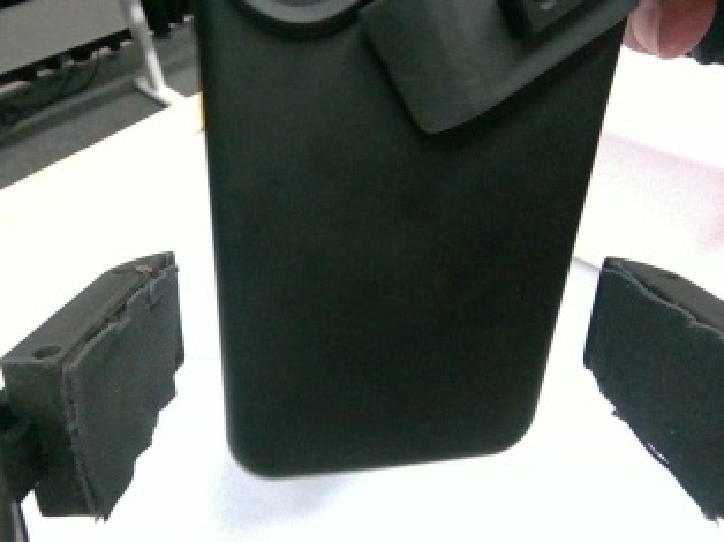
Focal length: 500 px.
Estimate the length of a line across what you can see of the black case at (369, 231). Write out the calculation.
True size: about 6.1 cm
Endpoints: (215, 231), (575, 231)
Size in pixels = 575 - 215 = 360 px
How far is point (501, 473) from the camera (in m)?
0.23
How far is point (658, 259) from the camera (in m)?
0.27
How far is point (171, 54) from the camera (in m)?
2.08
